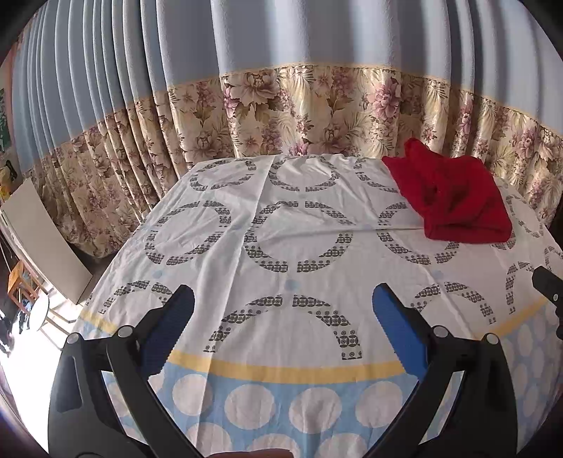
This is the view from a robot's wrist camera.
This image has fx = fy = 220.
which farther the counter located at (197, 226) or the spot at pixel (274, 172) ... the spot at pixel (274, 172)
the spot at pixel (252, 42) depth (from camera) ... 19.0 inches
the spot at pixel (190, 174) distance to camera ... 21.0 inches
distant one of the spot at pixel (325, 193), the spot at pixel (315, 368) ... the spot at pixel (325, 193)
point-to-point distance the spot at pixel (325, 193)–the counter located at (197, 226) ... 9.6 inches
depth to the spot at pixel (217, 195) ... 17.2 inches
the spot at pixel (300, 47) distance to camera ... 17.2 inches
distance from the spot at pixel (300, 47) to the spot at pixel (190, 174) ... 18.1 inches
